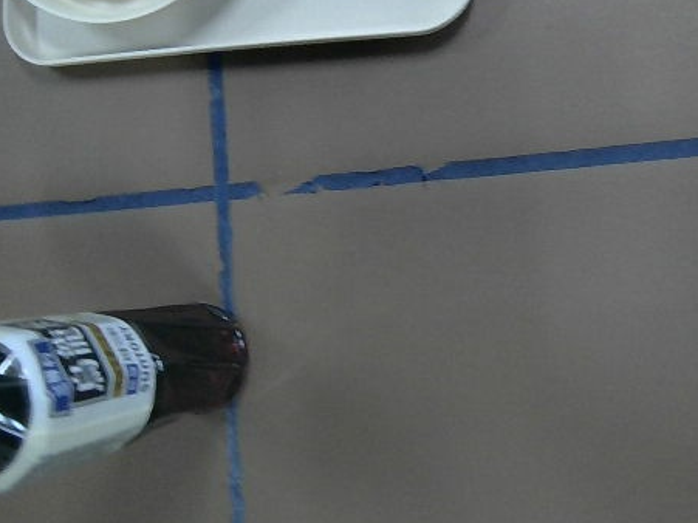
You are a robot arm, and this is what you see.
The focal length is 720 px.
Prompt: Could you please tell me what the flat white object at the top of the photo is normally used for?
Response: It is normally used for holding or carrying items.

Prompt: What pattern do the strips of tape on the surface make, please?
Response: Crossing blue lines

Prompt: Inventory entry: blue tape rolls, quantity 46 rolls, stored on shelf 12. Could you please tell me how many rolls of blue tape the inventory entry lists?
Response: 46 rolls

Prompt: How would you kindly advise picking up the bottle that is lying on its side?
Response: Grip it gently around its body.

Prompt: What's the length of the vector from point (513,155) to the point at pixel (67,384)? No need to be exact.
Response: 249 mm

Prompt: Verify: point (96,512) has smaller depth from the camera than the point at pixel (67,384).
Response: No

